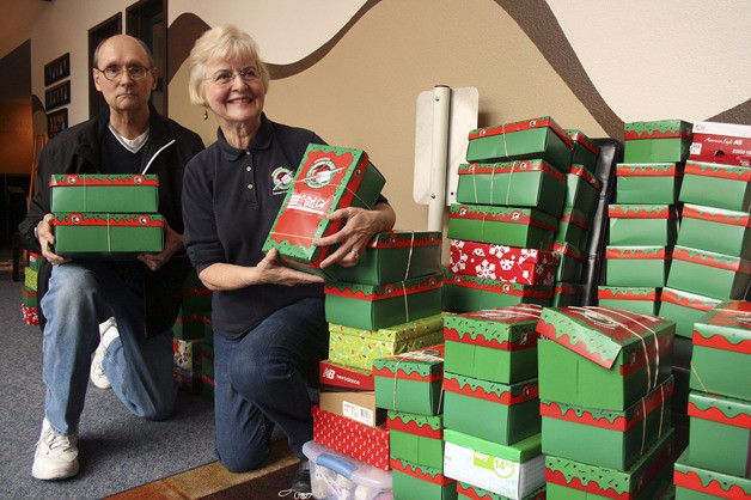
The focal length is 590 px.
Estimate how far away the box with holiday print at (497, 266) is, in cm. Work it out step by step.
Edge pixels: (449, 258), (556, 270)
True size: about 29.7 cm
Size in the image = sqrt((556 - 449)^2 + (270 - 258)^2) = 108 px
Distance = focal length * true size / size in the image = 590 * 29.7 / 108 = 162.2 cm
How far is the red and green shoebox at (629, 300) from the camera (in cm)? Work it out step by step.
Edge pixels: (597, 299), (660, 301)
True size: about 16.3 cm
Size in the image = sqrt((660 - 597)^2 + (301 - 299)^2) = 63 px
Distance = focal length * true size / size in the image = 590 * 16.3 / 63 = 152.7 cm
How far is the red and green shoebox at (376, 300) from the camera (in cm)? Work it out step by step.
Edge pixels: (325, 310), (441, 299)
True size: about 29.2 cm
Size in the image = sqrt((441 - 325)^2 + (310 - 299)^2) = 117 px
Distance = focal length * true size / size in the image = 590 * 29.2 / 117 = 147.2 cm
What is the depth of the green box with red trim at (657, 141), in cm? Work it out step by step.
Edge pixels: (623, 141), (691, 141)
True size: about 17.6 cm
Size in the image = 691 - 623 = 68 px
Distance = focal length * true size / size in the image = 590 * 17.6 / 68 = 152.7 cm
